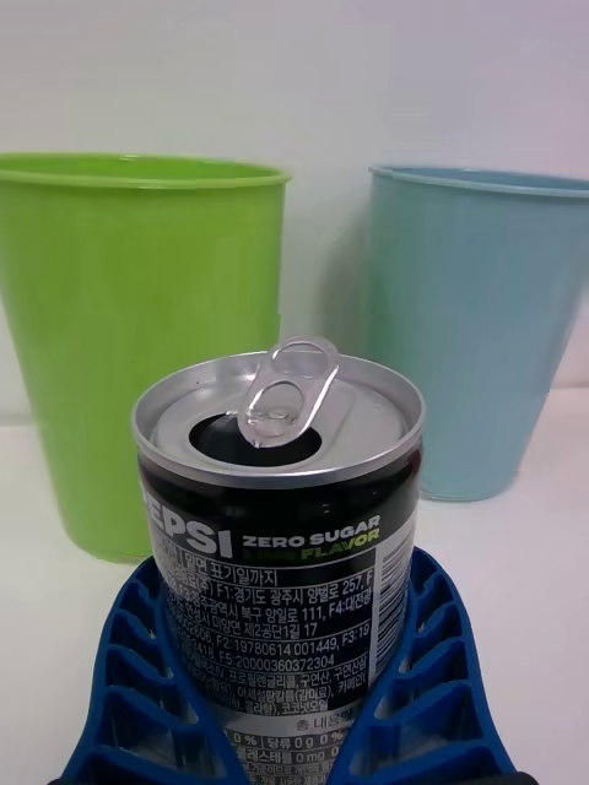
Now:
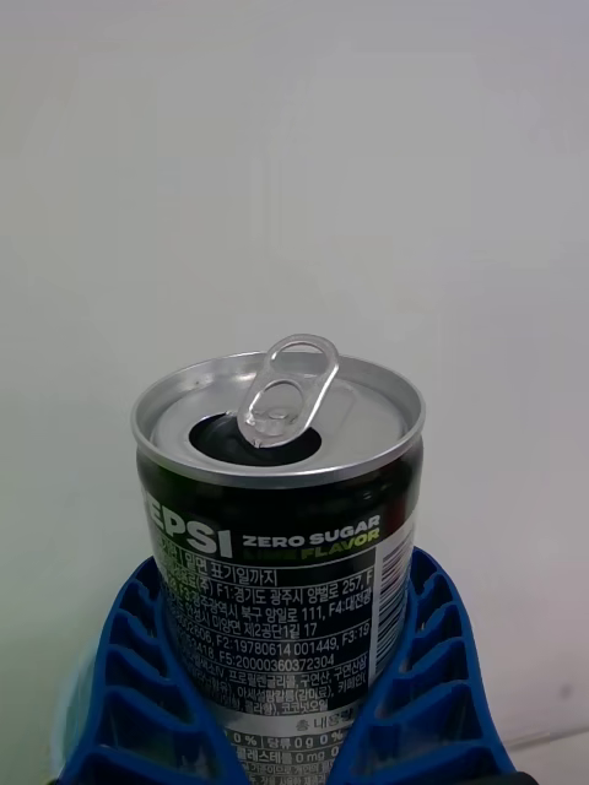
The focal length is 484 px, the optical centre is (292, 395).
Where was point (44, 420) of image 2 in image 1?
[332, 13]
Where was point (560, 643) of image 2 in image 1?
out of view
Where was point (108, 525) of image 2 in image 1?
[364, 113]
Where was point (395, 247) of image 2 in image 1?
out of view
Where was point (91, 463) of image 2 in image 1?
[358, 55]
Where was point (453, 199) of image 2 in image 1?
out of view
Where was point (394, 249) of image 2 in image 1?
out of view
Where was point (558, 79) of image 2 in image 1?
out of view
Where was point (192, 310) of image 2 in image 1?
out of view
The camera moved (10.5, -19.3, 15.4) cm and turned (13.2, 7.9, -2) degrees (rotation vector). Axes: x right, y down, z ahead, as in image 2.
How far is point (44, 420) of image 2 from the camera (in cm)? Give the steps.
Match in image 1: (332, 13)
Lens distortion: small
Without the rotation = (332, 13) rotated by (-13.2, -7.9, 2) degrees = (274, 170)
Parallax in y = 170 − 420 = -250 px
Pixels from centre = 170 − 395 = -225 px
Depth = (focal length × move down − pixels from centre × move ahead) ÷ parallax = (484 × (-19.3) − (-225) × 15.4) ÷ (-250) = (-9341.2 − (-3465)) ÷ (-250) = -5876.2 ÷ (-250) = 23.5 cm
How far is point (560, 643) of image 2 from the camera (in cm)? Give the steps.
Match in image 1: out of view, so can't triangulate
Depth ≈ 40.3 cm
